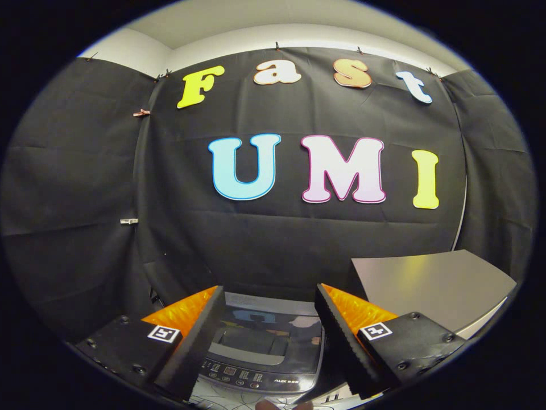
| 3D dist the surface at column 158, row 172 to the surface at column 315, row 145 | 792 mm |
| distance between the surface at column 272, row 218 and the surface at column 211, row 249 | 330 mm |
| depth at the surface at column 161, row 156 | 839 mm |
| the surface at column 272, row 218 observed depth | 754 mm |
